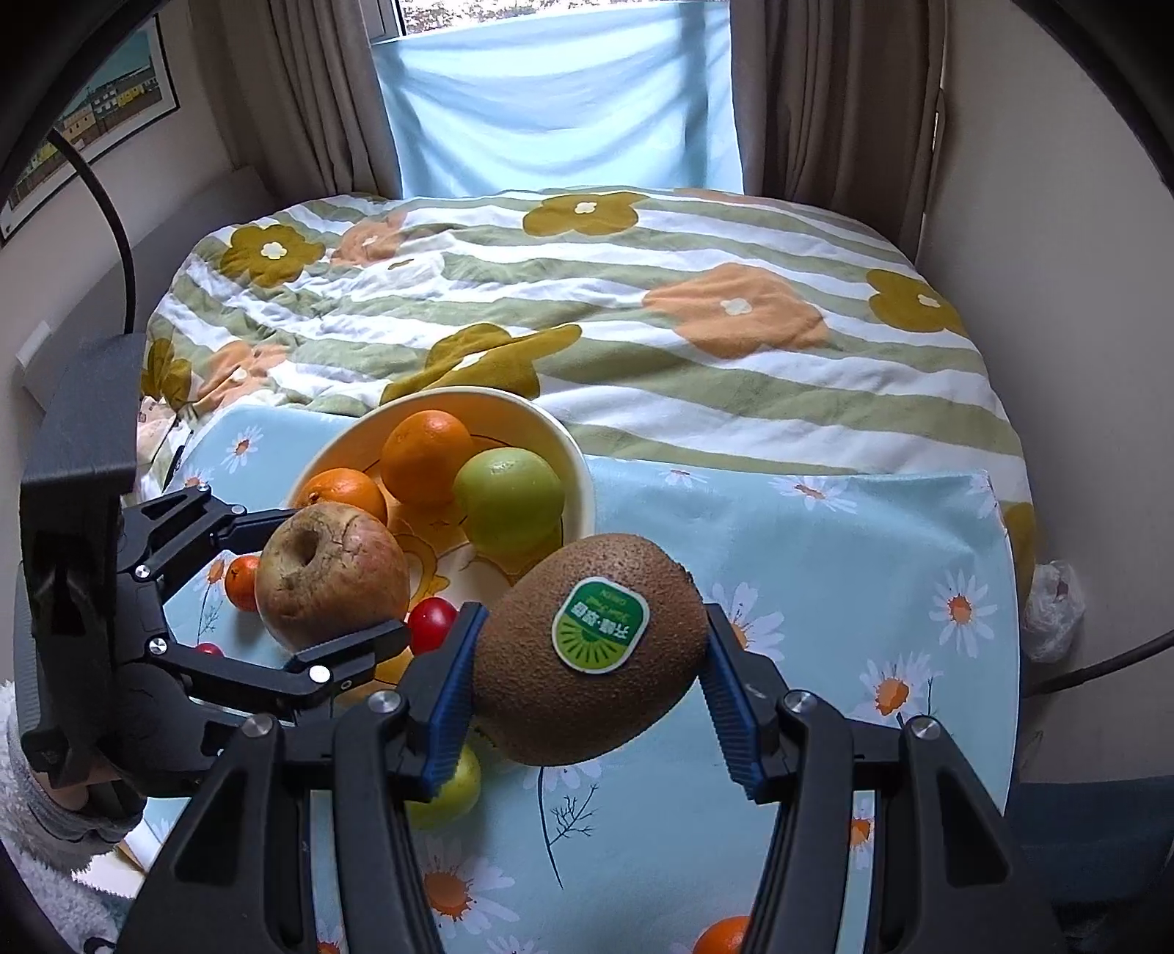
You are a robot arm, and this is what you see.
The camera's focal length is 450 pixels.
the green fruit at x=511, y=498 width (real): 50 mm
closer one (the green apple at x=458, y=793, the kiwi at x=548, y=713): the kiwi
